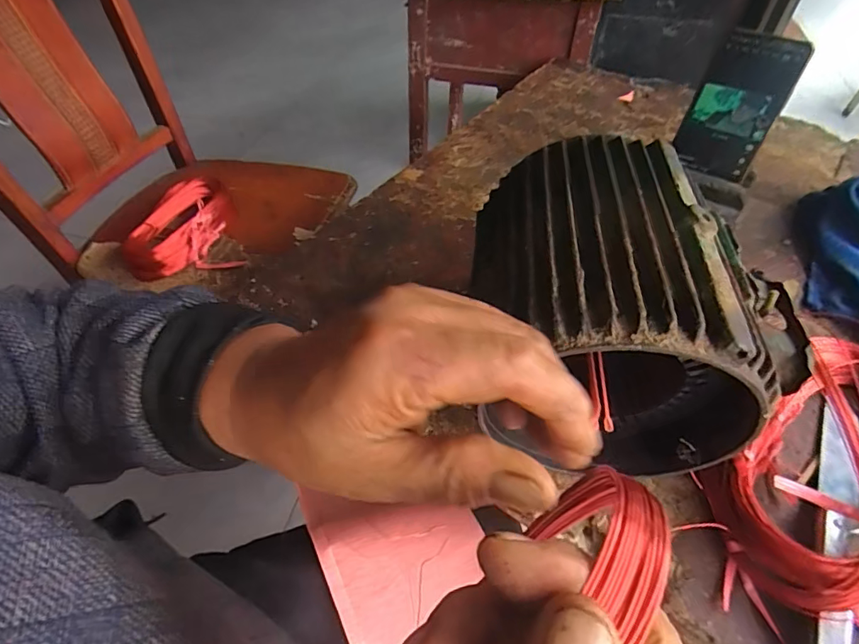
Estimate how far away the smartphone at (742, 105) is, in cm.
47.6
